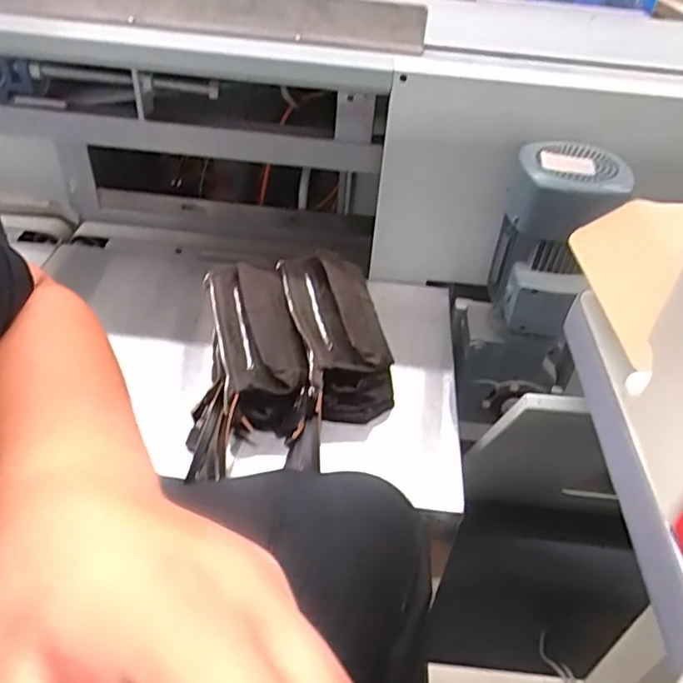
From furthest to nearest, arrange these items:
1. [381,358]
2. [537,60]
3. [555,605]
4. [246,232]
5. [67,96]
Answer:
[246,232] > [555,605] > [67,96] > [537,60] > [381,358]

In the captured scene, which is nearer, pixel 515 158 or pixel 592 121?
pixel 515 158

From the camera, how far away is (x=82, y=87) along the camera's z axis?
0.96 meters

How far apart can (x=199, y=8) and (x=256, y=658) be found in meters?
0.96

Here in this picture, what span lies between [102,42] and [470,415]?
80.5 centimetres

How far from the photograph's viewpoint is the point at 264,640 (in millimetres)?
157

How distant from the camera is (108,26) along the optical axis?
87.2cm

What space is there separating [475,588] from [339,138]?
3.003 feet

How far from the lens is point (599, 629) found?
110.8cm

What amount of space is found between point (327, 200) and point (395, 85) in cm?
80.6

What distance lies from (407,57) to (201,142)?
0.37m

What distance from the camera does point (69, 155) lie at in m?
1.42

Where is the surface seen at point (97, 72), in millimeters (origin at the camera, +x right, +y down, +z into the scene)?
(-377, -417, 917)

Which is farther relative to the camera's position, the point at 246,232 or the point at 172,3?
the point at 246,232

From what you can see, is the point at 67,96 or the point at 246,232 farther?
the point at 246,232

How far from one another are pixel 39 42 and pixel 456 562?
1182 mm

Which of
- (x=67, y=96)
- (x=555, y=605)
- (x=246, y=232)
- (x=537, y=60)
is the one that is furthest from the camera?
(x=246, y=232)

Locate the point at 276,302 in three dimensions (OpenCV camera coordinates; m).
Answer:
(-0.091, -0.054, 0.827)

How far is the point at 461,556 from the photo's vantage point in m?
1.23

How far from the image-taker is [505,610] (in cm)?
118.9

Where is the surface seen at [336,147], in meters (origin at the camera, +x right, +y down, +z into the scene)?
(-0.009, -0.311, 0.946)

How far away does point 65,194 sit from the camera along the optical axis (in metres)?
1.51

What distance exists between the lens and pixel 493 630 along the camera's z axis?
1187mm
